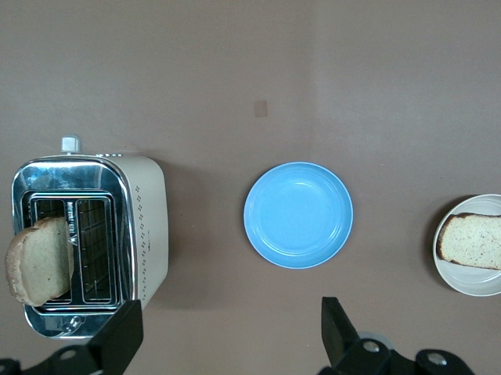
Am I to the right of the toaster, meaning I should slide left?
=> Yes.
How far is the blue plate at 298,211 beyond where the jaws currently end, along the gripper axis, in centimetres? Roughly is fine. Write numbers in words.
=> Forty centimetres.
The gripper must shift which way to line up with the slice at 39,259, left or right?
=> Left.
